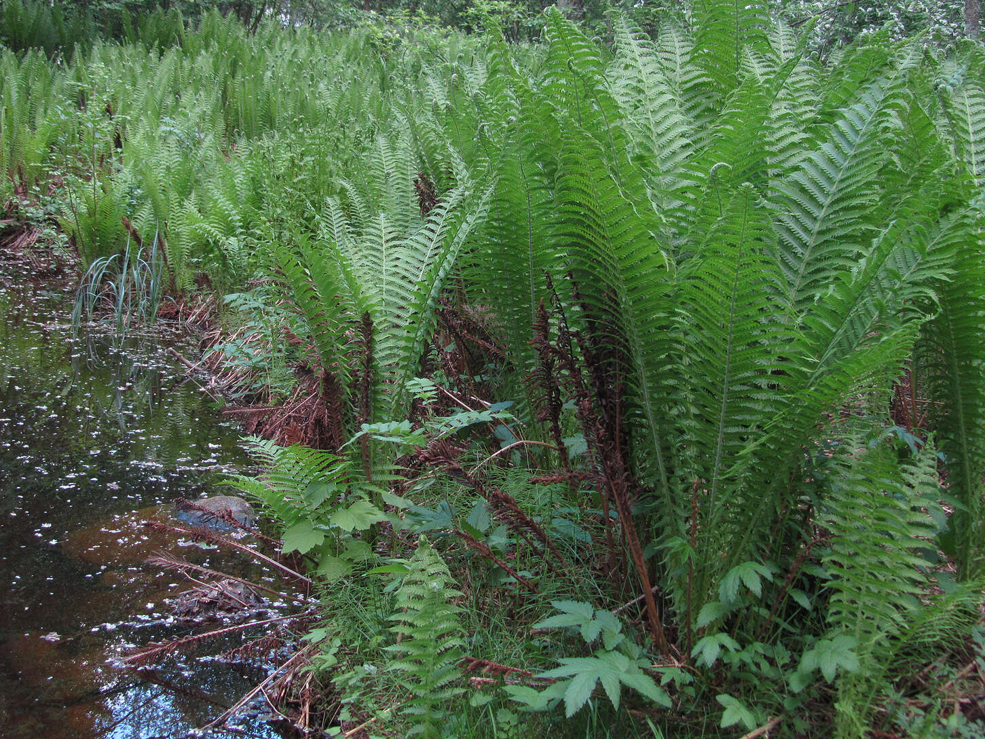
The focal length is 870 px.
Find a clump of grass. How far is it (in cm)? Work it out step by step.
Pixel: (123, 288)
Opposite edges: (72, 324), (163, 260)
Apparent size = √((163 - 72)² + (324 - 260)²) = 111 px
Real size ≈ 53.2 cm
Distance from the camera = focal length · real size / apparent size = 870 · 53.2 / 111 = 417.0 cm
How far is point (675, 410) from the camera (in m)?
2.038
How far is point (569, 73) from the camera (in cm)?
214.3
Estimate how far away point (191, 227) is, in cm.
405.0
